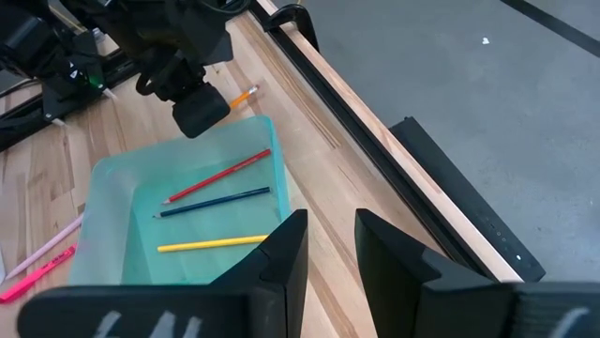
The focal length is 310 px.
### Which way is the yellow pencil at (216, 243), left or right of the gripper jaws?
left

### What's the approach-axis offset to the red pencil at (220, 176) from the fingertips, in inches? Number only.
12.2

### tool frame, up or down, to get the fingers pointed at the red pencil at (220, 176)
down

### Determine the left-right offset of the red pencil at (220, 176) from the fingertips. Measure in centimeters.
13.4 left

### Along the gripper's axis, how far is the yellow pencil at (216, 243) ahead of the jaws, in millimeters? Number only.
236

